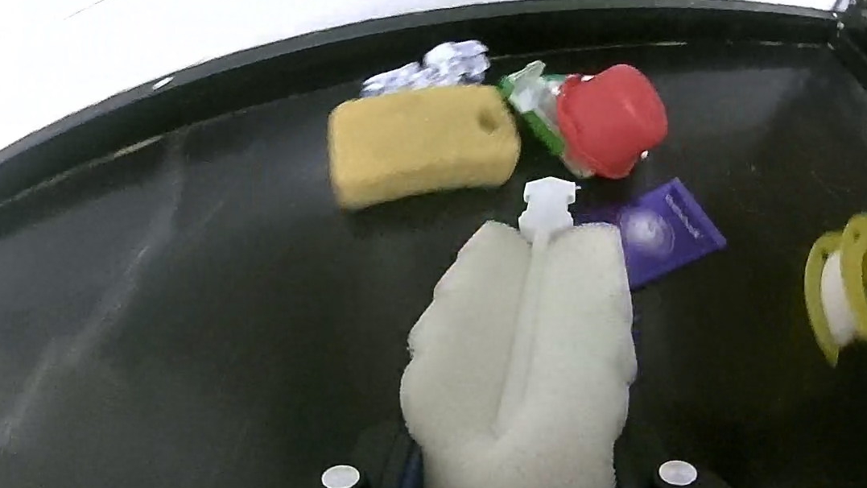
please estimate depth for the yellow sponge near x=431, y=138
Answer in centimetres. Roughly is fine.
around 26 cm
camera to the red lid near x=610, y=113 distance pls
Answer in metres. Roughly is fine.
around 0.24 m
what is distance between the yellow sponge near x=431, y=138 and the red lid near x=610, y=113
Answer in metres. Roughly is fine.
around 0.10 m
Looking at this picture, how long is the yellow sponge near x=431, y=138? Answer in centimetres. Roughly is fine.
around 11 cm
